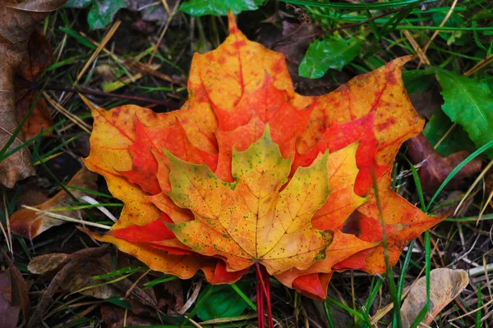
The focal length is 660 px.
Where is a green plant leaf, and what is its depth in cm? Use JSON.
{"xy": [328, 56], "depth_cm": 32.6}
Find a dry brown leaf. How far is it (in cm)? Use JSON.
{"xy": [60, 200], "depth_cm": 31.7}
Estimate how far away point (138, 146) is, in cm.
28.1
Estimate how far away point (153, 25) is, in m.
0.353
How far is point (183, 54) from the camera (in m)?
0.349
